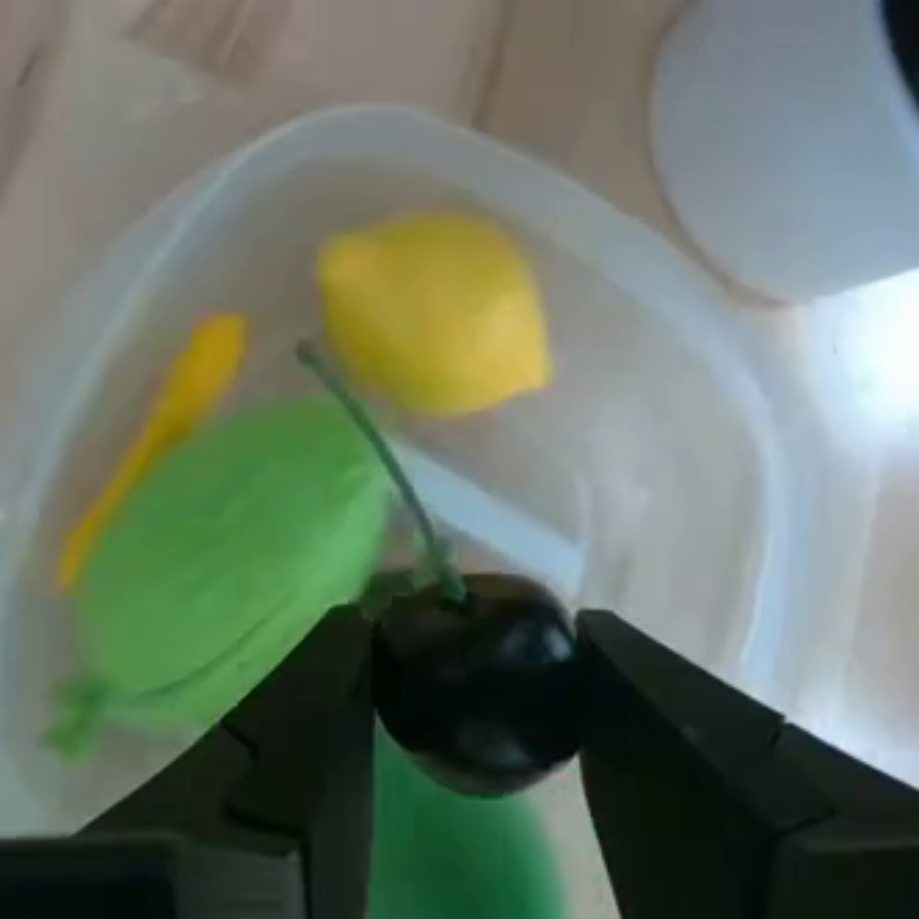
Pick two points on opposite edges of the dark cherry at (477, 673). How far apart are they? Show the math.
True size ≈ 2.5 cm
Edges: (477, 575), (477, 796)
Size in the image = 796 − 575 = 221 px
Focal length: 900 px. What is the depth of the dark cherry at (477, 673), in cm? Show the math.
Distance from the camera = focal length × true size ÷ size in the image = 900 × 2.5 ÷ 221 = 10.2 cm
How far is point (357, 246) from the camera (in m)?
0.180
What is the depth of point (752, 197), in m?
0.237
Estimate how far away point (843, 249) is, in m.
0.236
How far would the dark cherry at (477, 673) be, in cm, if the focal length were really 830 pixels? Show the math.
Distance from the camera = focal length × true size ÷ size in the image = 830 × 2.5 ÷ 221 = 9.4 cm
